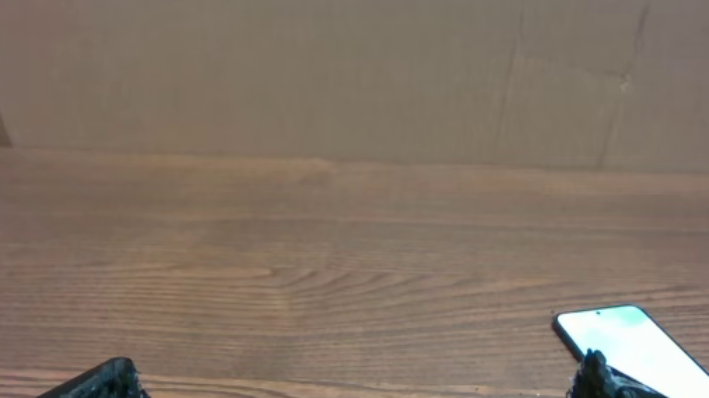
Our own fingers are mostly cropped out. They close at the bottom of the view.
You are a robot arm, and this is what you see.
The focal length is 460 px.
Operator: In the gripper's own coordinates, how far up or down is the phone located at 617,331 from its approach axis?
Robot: 14.6 cm down
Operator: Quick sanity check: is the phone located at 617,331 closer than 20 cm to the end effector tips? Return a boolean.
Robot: False
